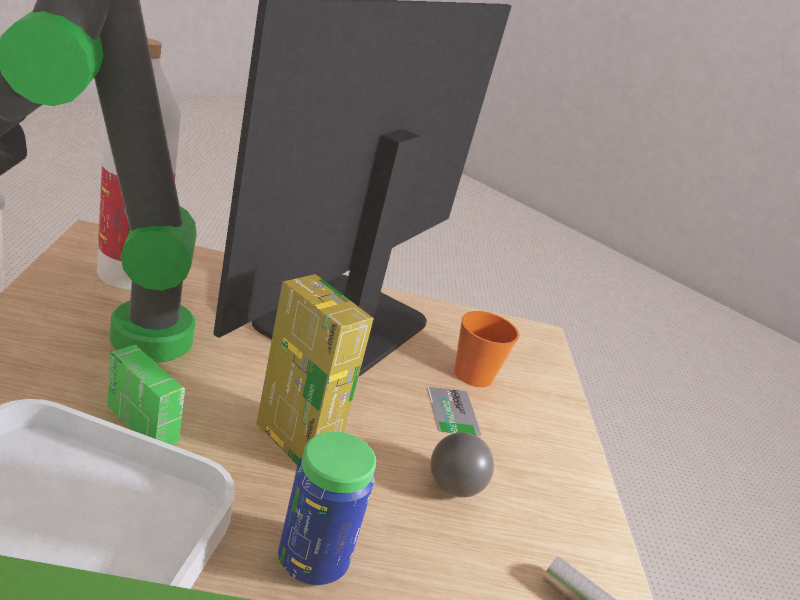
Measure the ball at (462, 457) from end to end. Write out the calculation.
Physical span ≈ 6.5 cm
Edge pixels: (462, 432), (462, 497)
Span in pixels = 497 - 432 = 65 px
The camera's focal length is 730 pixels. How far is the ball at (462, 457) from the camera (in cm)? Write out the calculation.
Distance from the camera = focal length × physical span / span in pixels = 730 × 6.5 / 65 = 73.0 cm
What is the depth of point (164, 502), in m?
0.66
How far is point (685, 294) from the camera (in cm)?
356.8
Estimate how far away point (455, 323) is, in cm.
108.7
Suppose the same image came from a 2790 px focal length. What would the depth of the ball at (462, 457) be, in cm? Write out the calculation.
Distance from the camera = focal length × physical span / span in pixels = 2790 × 6.5 / 65 = 279.0 cm
